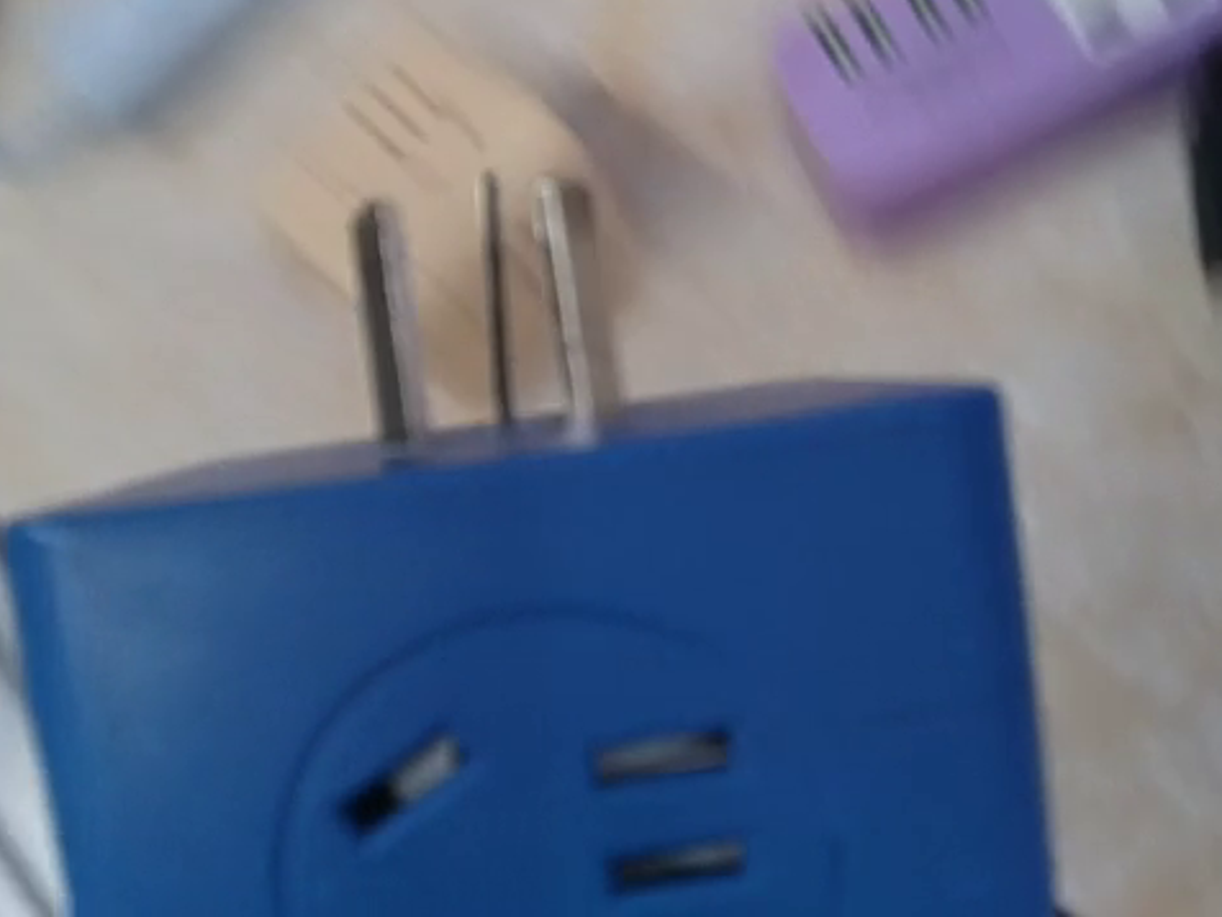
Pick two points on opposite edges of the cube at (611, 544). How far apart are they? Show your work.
Real size ≈ 5.6 cm
Edges: (6, 544), (1017, 544)
Apparent size = 1017 - 6 = 1011 px
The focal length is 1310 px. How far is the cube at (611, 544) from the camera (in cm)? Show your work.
Depth = focal length × real size / apparent size = 1310 × 5.6 / 1011 = 7.3 cm
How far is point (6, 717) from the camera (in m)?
0.31
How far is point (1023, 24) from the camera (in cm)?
27.1
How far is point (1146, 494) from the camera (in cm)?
25.3
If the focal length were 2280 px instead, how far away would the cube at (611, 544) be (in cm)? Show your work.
Depth = focal length × real size / apparent size = 2280 × 5.6 / 1011 = 12.6 cm
